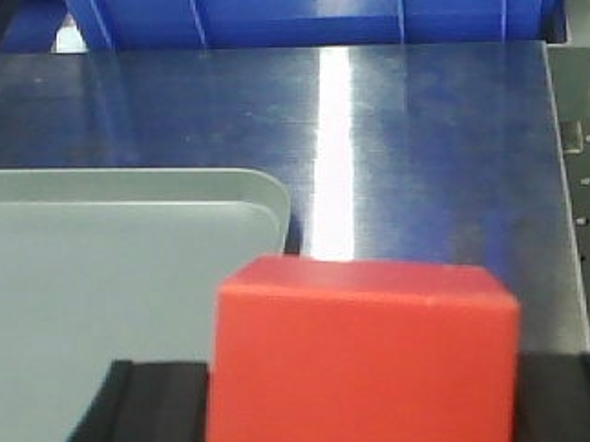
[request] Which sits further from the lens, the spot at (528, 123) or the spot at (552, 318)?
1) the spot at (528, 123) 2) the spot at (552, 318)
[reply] 1
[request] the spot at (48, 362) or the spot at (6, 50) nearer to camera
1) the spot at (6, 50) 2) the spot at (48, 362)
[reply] 2
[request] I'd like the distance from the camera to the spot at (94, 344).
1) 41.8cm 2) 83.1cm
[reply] 1
